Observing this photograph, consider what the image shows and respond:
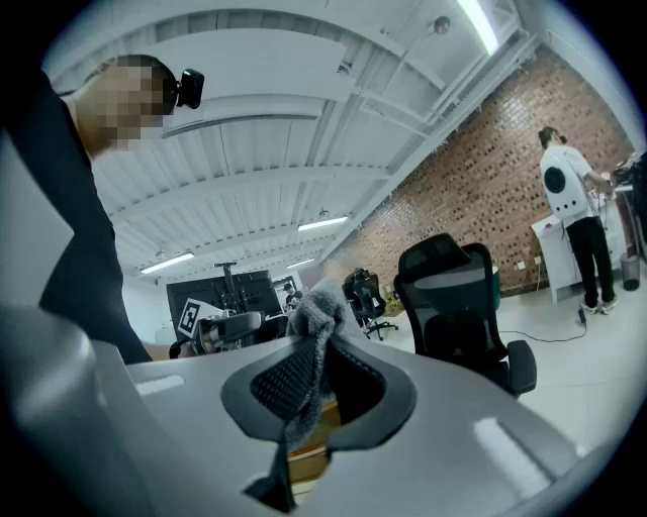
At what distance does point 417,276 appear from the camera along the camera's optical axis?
2.386 feet

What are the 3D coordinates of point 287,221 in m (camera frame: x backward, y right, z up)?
(-3.431, -0.858, 0.861)

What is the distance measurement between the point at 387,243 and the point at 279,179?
2589 millimetres

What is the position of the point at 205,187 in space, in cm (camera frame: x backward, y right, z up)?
(-155.4, -151.2, 91.1)

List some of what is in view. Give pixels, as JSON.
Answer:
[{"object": "bunched grey cloth", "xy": [314, 311]}]

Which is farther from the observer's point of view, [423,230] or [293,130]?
[423,230]

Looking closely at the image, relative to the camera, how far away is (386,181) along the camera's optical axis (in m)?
2.870

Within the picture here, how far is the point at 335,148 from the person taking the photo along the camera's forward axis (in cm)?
191.8

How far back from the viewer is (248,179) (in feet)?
5.768

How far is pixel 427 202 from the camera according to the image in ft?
7.489

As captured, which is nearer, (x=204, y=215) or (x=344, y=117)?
(x=344, y=117)

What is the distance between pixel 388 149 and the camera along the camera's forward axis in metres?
2.241

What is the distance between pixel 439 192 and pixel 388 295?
2.326 metres

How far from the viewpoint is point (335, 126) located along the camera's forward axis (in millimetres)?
1570

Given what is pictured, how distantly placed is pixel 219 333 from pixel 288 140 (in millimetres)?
2095

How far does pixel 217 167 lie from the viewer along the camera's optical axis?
1.481m

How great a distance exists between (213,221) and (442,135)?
157.46 inches

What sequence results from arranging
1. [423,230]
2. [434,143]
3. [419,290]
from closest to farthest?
[419,290] < [434,143] < [423,230]
